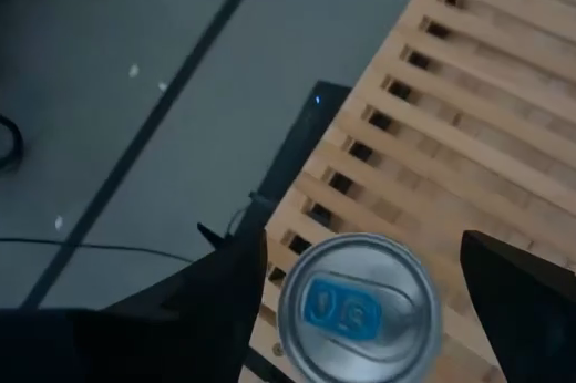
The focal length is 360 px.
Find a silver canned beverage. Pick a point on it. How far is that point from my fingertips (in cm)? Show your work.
Where the fingertips would meet: pixel (374, 249), depth ≈ 11.0 cm
Silver canned beverage: pixel (359, 318), depth ≈ 11.0 cm
Ahead = object depth − fingertip depth = 11.0 − 11.0 = 0.0 cm
Right of the fingertips ≈ -0.5 cm
Down from the fingertips ≈ 2.1 cm
Distance = √(ahead² + right² + down²) = √(0.0² + (-0.5)² + 2.1²) = 2.2 cm
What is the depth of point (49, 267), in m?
1.458
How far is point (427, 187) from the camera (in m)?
0.251
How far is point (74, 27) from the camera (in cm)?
166.5
